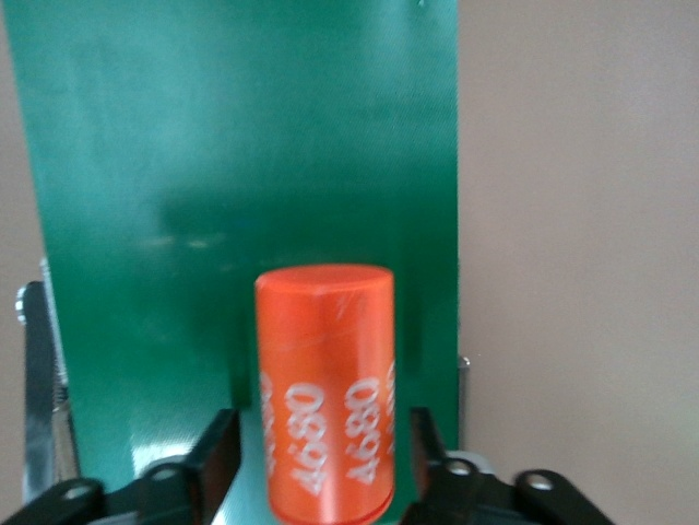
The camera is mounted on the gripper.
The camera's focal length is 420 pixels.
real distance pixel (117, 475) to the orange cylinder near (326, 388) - 10 cm
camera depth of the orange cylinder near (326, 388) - 12 cm
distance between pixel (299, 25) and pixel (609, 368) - 28 cm
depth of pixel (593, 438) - 29 cm
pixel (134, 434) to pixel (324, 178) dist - 12 cm
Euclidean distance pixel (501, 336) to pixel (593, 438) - 11 cm
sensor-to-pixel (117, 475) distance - 16 cm
